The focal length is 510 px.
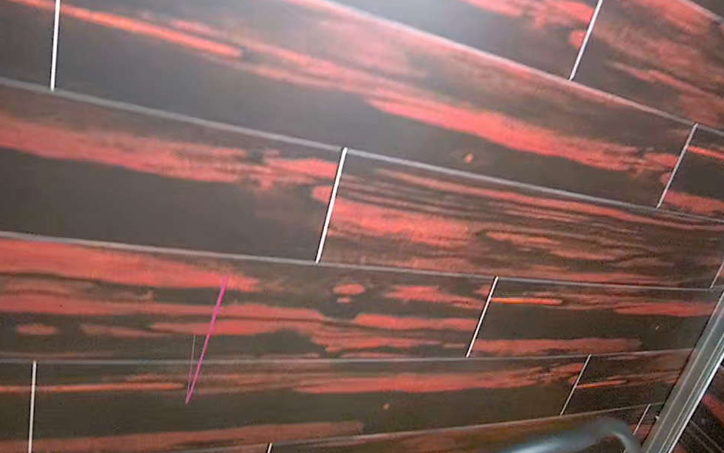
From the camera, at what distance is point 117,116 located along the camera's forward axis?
0.41 meters

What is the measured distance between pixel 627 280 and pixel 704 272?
6.78 inches

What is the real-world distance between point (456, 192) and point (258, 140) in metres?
0.21

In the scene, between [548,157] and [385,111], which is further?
[548,157]

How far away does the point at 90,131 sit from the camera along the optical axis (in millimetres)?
407

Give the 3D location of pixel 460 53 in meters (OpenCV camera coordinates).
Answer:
(0.096, -0.153, 0.467)

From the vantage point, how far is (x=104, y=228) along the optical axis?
0.44 meters

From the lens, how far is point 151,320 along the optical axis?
486mm

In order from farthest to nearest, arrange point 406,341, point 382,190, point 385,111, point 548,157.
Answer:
1. point 406,341
2. point 548,157
3. point 382,190
4. point 385,111

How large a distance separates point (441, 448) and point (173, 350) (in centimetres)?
39.5

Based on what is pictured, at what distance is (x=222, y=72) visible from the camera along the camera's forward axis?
0.41 metres

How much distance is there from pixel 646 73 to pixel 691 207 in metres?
0.24

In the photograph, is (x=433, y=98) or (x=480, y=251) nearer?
(x=433, y=98)

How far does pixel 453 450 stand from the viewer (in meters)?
0.72

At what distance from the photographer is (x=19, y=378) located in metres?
0.47

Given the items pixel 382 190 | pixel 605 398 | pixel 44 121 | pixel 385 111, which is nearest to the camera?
pixel 44 121

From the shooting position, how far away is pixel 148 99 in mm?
408

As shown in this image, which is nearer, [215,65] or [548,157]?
[215,65]

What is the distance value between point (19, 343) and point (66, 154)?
16.7cm

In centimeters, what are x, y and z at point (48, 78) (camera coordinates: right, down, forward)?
(-22.5, -10.1, 38.5)

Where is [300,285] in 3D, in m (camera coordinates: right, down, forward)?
(-0.058, 0.055, 0.519)

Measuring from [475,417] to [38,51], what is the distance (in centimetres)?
62.5

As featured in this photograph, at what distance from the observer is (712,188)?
67.7 centimetres
